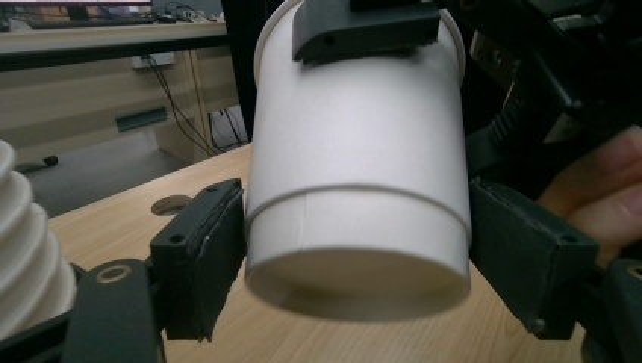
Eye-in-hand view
How far back from the lens is point <276, 118>? In centimetres, please. Roughly is fine.
Answer: 9 cm
I'd like to know which is nearer the camera: point <230, 242> or point <105, 170>.
Answer: Point <230, 242>
Tell me the distance from the viewpoint to point <371, 247>. In centimetres, please. Roughly is fine.
Answer: 6 cm
